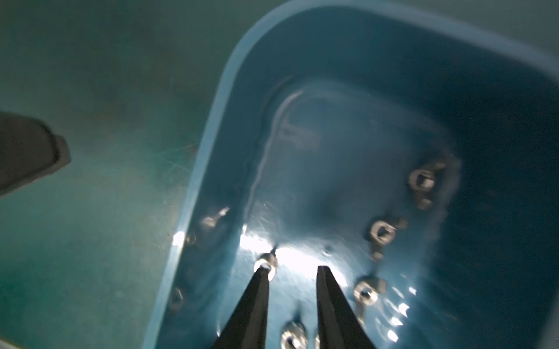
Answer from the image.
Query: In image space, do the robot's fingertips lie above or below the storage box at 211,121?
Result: below
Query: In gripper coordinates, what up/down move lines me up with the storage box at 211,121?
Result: up 6.8 cm
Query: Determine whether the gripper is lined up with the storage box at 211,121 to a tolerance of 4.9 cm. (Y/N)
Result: N
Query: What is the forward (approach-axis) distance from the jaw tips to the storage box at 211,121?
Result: 2.6 cm
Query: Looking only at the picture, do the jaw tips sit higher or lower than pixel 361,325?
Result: higher
